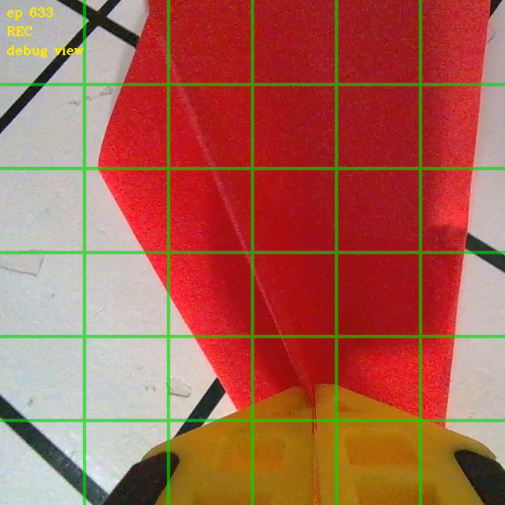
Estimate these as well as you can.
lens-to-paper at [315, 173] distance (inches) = 4.3
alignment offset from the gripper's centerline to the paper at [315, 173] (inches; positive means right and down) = (0.0, -1.6)
